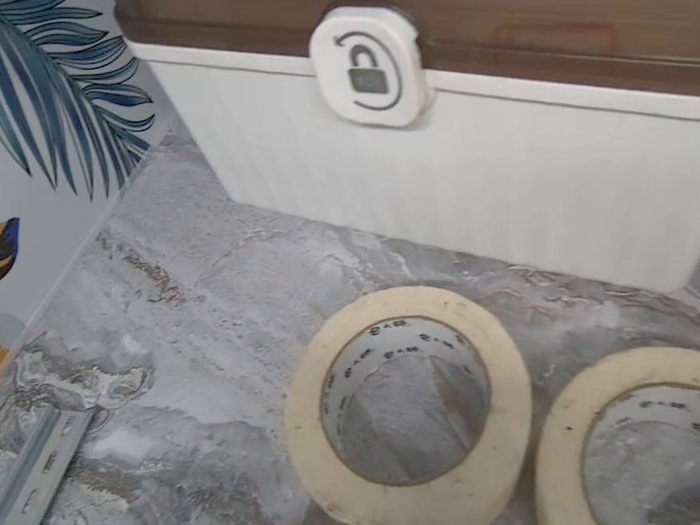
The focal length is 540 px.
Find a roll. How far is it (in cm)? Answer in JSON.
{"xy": [433, 514], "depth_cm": 21.7}
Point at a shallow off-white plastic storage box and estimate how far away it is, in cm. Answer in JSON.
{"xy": [475, 37], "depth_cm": 22.0}
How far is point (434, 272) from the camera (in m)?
0.34
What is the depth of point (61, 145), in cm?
43.5
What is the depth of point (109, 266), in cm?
38.3
